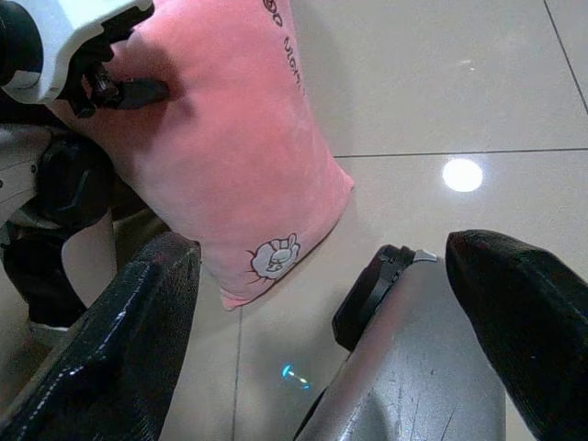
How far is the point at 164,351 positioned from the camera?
7.5cm

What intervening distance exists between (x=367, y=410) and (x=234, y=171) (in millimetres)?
286

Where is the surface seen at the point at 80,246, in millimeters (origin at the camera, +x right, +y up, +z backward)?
(-225, -31, -391)

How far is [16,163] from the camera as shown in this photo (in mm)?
289

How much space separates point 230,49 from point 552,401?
32.9 centimetres

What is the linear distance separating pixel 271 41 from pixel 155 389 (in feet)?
1.113

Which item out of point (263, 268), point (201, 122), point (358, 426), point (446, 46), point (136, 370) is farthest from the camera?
point (446, 46)

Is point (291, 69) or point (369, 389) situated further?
point (291, 69)

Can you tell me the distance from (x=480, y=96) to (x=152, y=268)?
0.660 meters

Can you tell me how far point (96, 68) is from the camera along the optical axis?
23.1cm

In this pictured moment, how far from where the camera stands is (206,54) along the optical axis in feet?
1.026

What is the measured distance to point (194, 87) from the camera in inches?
12.65

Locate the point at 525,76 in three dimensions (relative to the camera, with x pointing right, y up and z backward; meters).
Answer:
(0.380, 0.232, -0.611)

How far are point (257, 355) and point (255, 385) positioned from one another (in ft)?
0.119

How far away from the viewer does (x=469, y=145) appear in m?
0.571

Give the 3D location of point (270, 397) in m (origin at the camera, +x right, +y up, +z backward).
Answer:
(-0.030, -0.226, -0.468)

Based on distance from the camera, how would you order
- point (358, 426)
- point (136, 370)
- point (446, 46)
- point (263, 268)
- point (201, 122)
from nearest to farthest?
point (136, 370) < point (358, 426) < point (201, 122) < point (263, 268) < point (446, 46)

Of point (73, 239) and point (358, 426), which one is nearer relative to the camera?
point (358, 426)

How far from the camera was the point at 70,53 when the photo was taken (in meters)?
0.205

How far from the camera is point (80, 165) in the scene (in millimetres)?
332

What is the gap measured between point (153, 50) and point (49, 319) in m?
0.322

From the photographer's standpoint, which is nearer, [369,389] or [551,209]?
[369,389]

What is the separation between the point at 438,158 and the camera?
566 mm
